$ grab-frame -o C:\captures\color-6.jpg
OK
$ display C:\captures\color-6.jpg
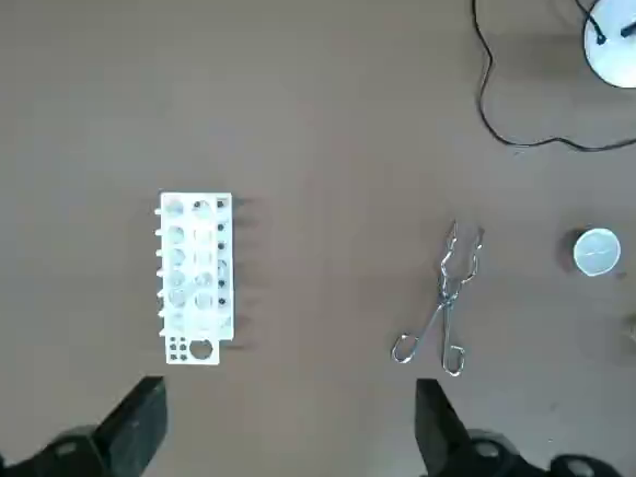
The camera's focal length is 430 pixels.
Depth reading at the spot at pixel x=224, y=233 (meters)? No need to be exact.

0.62 m.

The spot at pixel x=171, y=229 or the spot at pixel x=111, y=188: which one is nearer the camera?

The spot at pixel x=171, y=229.

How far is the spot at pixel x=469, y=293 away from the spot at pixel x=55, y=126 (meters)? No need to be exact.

0.65 m.

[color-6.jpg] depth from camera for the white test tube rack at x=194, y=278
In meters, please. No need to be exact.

0.54 m.

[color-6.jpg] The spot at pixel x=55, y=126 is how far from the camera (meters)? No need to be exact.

0.61 m.

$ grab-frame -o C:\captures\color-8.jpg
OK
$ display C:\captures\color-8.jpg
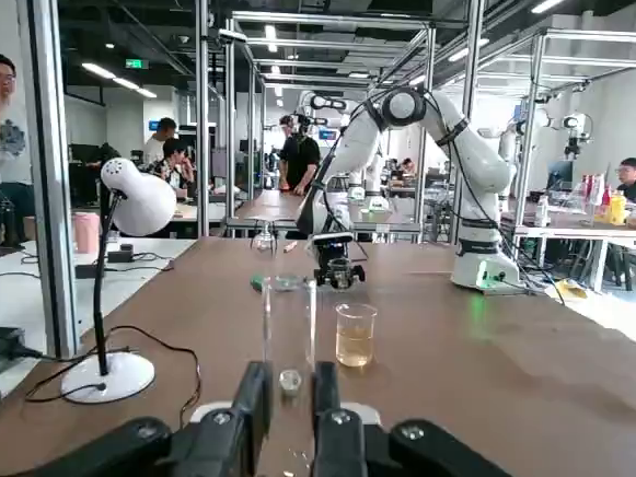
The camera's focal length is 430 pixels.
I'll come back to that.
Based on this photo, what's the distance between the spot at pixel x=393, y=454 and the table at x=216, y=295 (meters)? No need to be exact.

1.09 m.

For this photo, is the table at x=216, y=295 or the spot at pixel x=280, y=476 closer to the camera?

The spot at pixel x=280, y=476.

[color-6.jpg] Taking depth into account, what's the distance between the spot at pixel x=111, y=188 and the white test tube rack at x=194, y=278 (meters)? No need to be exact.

0.21 m.

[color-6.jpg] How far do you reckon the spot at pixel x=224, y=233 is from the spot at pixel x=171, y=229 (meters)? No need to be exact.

0.10 m.

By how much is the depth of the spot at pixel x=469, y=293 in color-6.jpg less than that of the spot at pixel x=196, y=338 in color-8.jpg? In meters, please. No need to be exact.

0.24 m.

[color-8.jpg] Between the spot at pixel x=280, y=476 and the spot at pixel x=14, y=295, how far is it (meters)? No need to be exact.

1.24 m.

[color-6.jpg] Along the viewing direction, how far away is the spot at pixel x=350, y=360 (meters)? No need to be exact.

0.65 m.

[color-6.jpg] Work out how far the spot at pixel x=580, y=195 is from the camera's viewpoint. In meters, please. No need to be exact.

0.61 m.

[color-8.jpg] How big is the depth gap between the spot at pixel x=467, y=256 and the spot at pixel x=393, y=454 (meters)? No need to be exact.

1.20 m.

